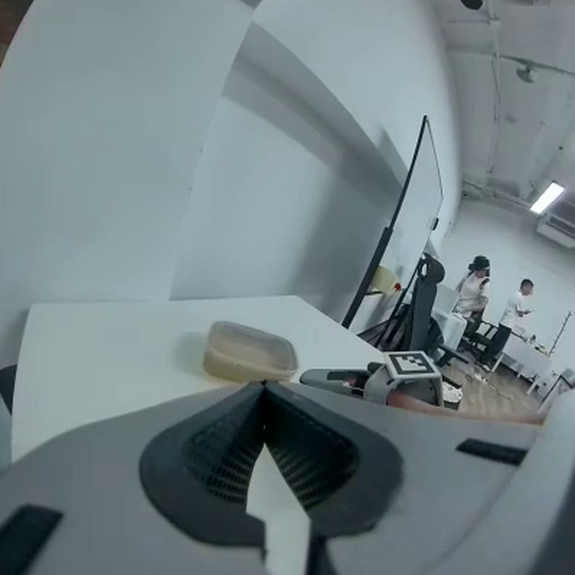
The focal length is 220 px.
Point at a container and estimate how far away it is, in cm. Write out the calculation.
Location: (241, 353)
Opposite edges: (207, 345), (297, 367)
Size in the image = sqrt((297 - 207)^2 + (367 - 345)^2) = 93 px
Physical size: about 15.3 cm
Distance from the camera = focal length * physical size / size in the image = 220 * 15.3 / 93 = 36.2 cm
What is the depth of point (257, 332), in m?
0.414
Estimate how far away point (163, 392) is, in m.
0.269
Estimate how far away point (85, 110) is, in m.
0.245
